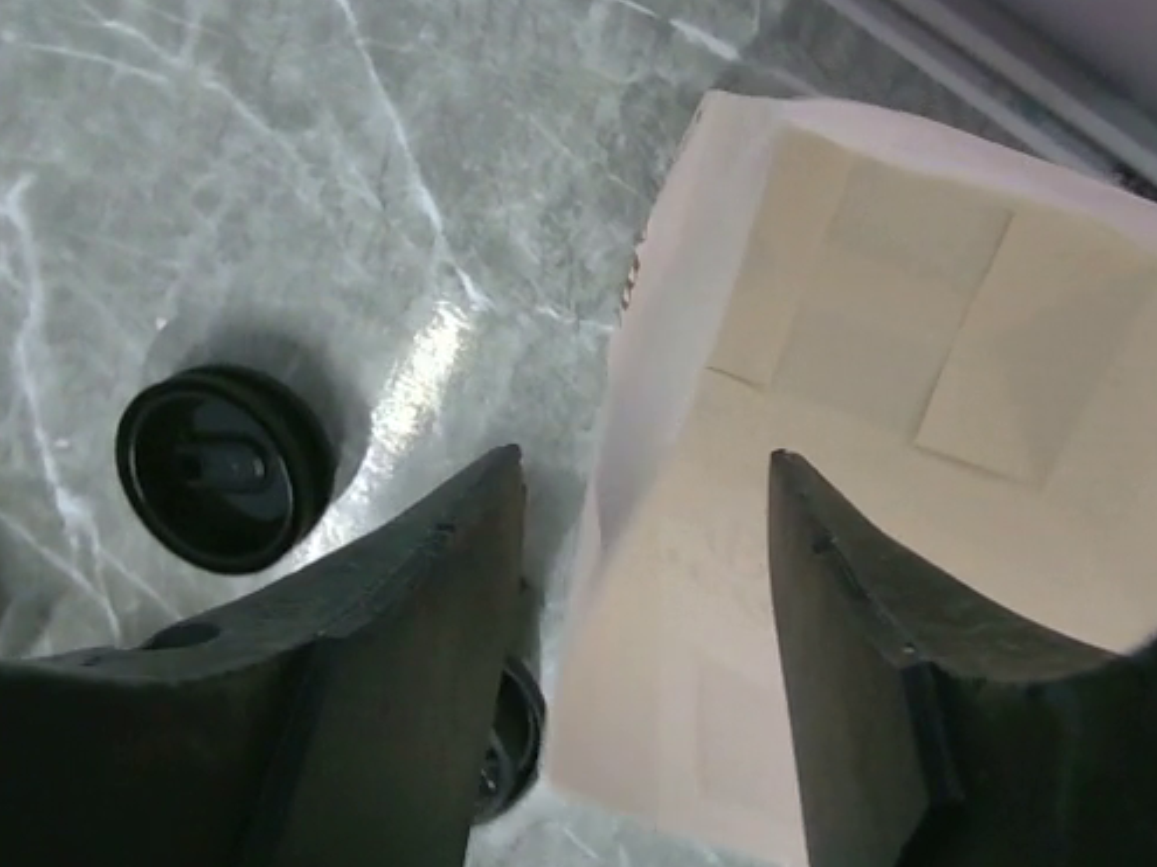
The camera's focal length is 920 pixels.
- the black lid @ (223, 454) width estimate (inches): 3.4
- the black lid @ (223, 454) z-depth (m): 0.396
